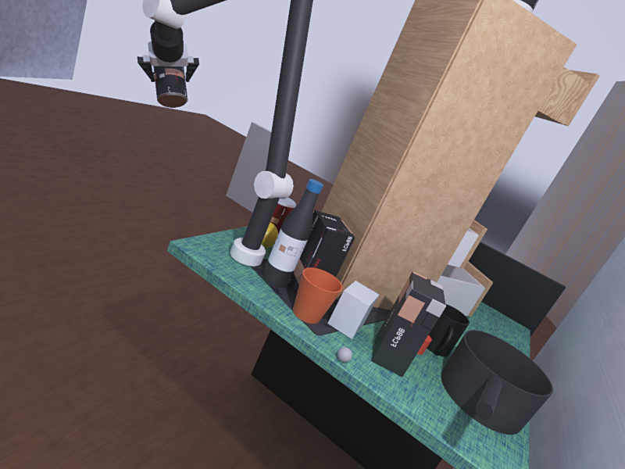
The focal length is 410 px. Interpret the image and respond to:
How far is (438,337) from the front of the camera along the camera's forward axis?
86.1 cm

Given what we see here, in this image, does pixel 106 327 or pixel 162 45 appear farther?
pixel 106 327

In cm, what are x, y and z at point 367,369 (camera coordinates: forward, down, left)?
(72.5, 23.9, -9.8)

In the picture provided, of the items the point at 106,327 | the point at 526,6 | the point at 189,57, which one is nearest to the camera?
the point at 526,6

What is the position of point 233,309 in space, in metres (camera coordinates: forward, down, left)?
(2.160, 0.394, 0.419)

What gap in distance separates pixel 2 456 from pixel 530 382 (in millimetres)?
1354

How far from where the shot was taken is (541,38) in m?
0.759

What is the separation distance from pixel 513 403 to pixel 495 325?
503 mm

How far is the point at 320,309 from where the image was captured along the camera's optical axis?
0.765 metres

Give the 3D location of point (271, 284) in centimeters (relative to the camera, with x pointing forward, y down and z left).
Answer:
(85.2, 10.3, 8.6)

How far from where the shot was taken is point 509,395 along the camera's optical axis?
683 millimetres

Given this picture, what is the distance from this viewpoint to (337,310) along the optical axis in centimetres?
79.1

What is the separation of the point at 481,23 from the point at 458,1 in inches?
3.01

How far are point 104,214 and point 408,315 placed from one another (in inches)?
91.43

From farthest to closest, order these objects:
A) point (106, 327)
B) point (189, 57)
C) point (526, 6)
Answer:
1. point (106, 327)
2. point (189, 57)
3. point (526, 6)

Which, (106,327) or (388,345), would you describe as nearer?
(388,345)

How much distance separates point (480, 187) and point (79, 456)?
4.356ft

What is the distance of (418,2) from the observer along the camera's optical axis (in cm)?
87.9

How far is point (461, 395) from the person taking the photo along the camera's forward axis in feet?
2.399

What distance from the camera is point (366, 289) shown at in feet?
2.687

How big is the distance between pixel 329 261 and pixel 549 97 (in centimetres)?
57.1

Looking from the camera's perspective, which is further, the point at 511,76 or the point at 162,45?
the point at 162,45

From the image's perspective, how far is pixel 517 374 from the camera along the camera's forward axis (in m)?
0.816
